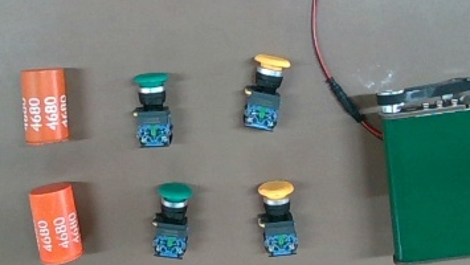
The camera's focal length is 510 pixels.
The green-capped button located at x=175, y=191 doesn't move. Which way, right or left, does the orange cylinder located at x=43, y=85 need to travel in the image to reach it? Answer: right
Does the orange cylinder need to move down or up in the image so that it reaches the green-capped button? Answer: down
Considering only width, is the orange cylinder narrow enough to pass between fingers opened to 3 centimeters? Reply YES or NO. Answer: NO
